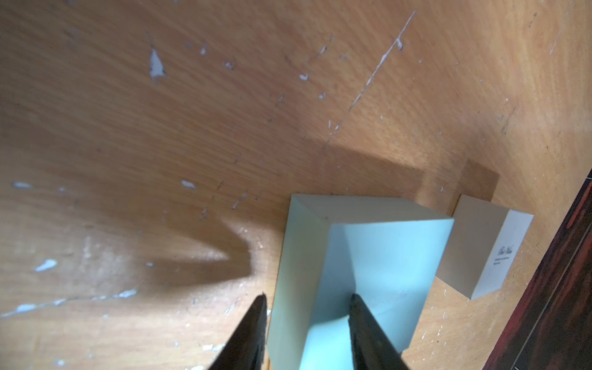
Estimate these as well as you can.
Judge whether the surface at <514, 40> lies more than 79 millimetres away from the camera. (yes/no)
Yes.
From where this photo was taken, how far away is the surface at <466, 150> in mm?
177 millimetres.
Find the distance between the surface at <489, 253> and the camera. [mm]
176 millimetres.
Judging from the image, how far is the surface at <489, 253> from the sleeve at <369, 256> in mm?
158 millimetres.
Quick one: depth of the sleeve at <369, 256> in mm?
91 millimetres.
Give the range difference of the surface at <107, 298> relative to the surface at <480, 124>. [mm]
-98 millimetres.
